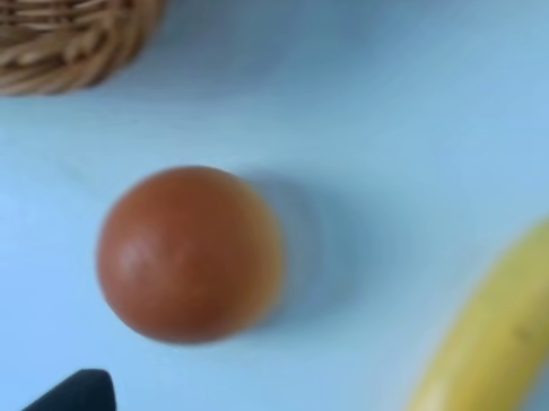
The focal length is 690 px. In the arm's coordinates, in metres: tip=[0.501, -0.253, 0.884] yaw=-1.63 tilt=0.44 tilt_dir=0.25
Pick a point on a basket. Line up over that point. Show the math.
Basket: at (81, 0)
Going straight down, the gripper lands at: (413, 291)
Gap right in the image ≈ -0.133 m
Gap up in the image ≈ 0.118 m
Image right, in the arm's axes = (cos(yaw), sin(yaw)) = (cos(-1.63), sin(-1.63)) = (-0.059, -0.998)
Image up, in the arm's axes = (-sin(yaw), cos(yaw)) = (0.998, -0.059)
Move = gap right × image right + gap up × image up = -0.133 × (-0.059, -0.998) + 0.118 × (0.998, -0.059) = (0.126, 0.126) m
Goal = tip + move = (0.501, -0.253) + (0.126, 0.126) = (0.627, -0.127) m
Length of the move = √(0.126² + 0.126²) = 0.178 m
Lined up before moving (within 0.02 m)? 0.178 ≥ 0.02, so no
